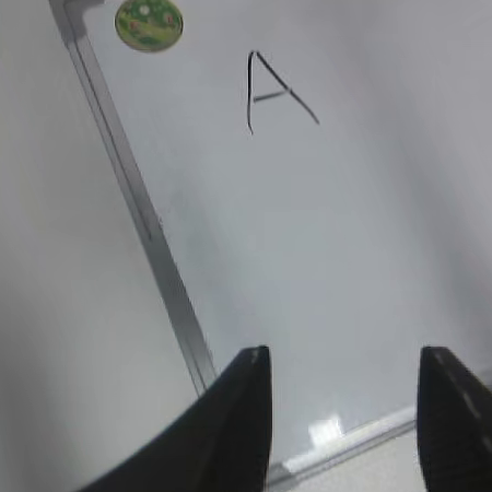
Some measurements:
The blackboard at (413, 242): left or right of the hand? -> right
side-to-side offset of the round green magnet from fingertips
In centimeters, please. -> left: 15.6 centimeters
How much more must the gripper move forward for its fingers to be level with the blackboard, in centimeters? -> approx. 33.9 centimeters
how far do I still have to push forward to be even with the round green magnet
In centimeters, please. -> approx. 40.1 centimeters
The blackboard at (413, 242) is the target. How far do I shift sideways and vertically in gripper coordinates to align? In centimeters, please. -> right: 7.2 centimeters, down: 9.4 centimeters
